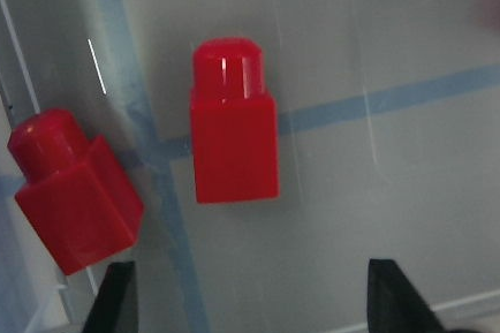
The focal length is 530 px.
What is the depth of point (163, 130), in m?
0.231
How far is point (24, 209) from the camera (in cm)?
19.6
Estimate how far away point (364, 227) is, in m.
0.246
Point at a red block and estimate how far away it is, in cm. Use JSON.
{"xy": [80, 201], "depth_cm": 19.6}
